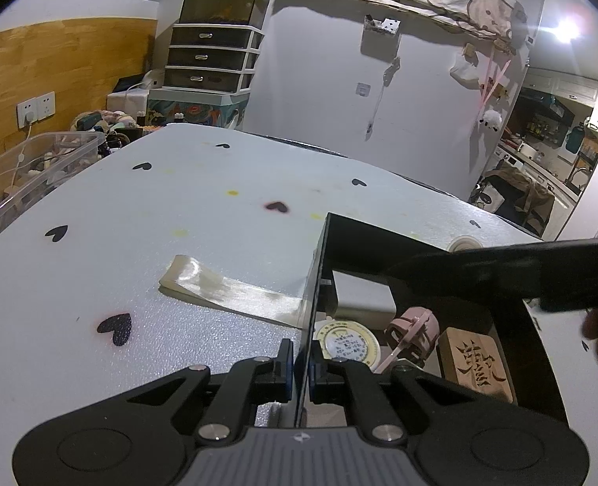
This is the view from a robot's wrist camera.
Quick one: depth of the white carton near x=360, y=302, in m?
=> 0.217m.
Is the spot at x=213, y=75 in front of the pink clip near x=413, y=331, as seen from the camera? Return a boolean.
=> False
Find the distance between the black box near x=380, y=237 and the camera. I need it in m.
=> 0.240m.
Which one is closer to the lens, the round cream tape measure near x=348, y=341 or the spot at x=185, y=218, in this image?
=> The round cream tape measure near x=348, y=341.
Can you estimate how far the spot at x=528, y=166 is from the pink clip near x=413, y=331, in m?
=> 2.884m.
